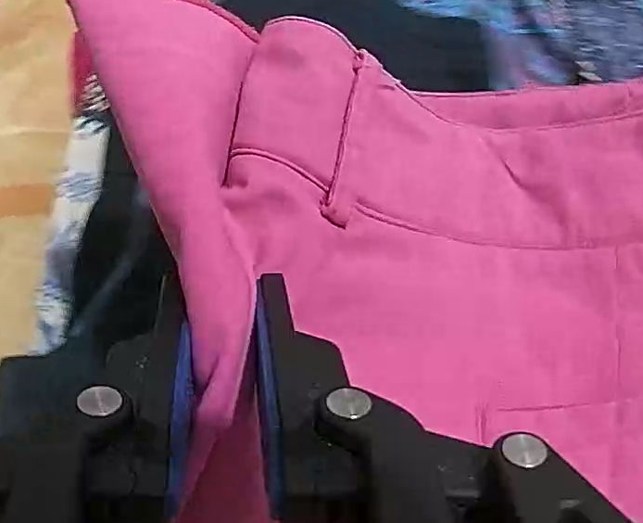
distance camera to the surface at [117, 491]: 0.069 m
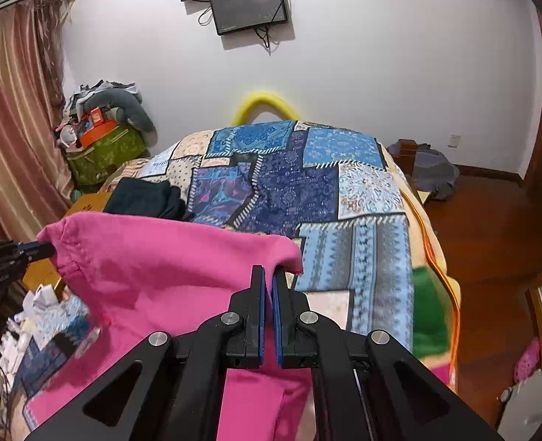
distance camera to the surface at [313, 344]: 0.070 m
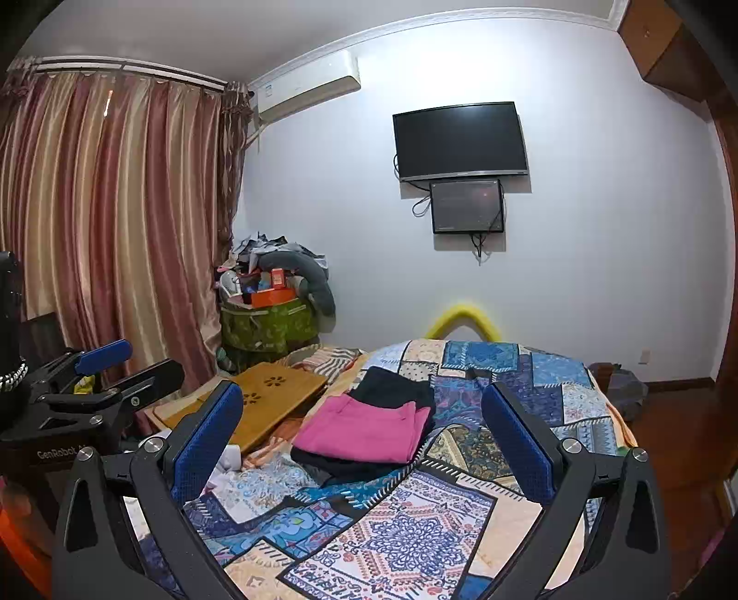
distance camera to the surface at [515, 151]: 1.194 m
